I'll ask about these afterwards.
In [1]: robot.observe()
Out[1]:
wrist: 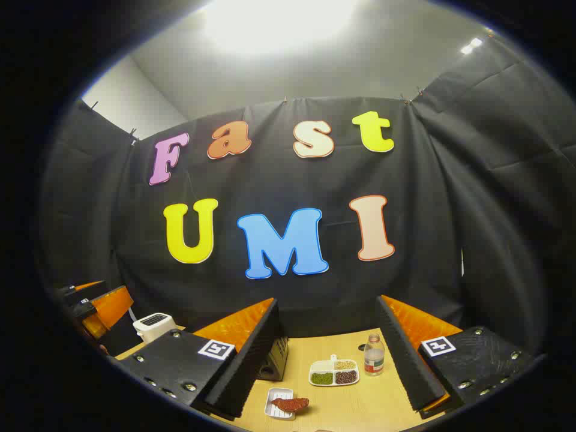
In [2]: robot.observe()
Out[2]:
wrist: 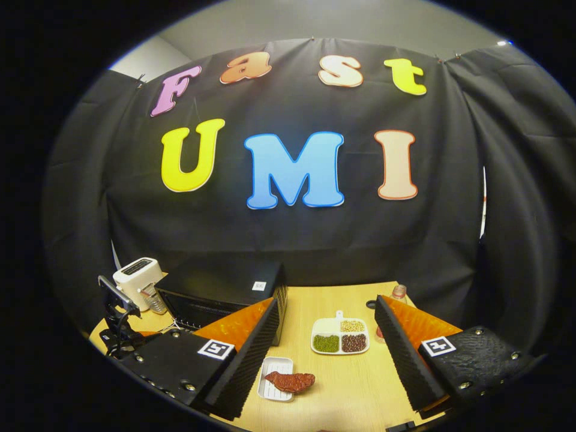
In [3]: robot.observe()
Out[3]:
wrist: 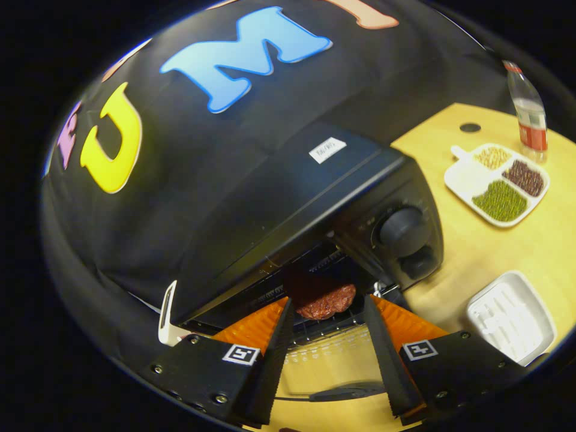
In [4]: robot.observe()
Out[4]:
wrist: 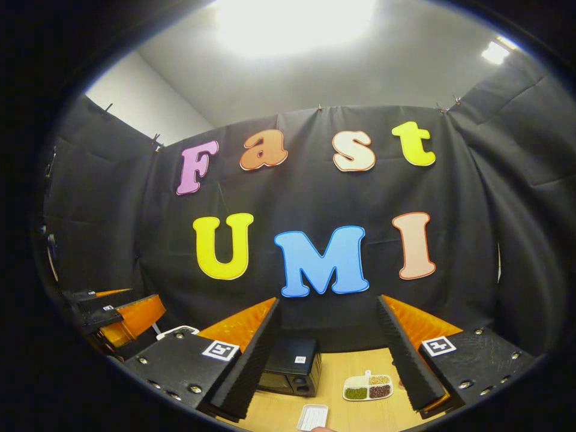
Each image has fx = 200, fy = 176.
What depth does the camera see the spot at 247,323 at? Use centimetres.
I'd estimate 10.7 cm.
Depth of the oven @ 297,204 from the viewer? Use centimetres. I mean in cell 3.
Its depth is about 13.3 cm.
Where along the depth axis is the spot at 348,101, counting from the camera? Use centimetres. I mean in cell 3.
I'd estimate 32.4 cm.
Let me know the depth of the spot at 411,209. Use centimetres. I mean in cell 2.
I'd estimate 58.2 cm.
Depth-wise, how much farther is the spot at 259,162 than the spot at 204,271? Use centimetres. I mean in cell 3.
21.5 cm.
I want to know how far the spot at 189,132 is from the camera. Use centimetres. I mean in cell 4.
About 191.7 cm from the camera.
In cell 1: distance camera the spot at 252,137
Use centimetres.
Close to 82.2 cm.
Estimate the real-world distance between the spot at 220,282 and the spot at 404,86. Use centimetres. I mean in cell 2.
Estimated: 103.0 cm.
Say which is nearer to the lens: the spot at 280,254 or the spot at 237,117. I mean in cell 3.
That's the spot at 280,254.
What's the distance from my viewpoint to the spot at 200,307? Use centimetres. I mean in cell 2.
Roughly 38.9 cm.
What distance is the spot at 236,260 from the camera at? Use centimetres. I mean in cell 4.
The spot at 236,260 sits about 73.2 cm away.
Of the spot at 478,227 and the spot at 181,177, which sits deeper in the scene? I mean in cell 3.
The spot at 181,177 lies farther out.
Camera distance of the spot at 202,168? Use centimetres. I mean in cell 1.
I'd estimate 81.2 cm.
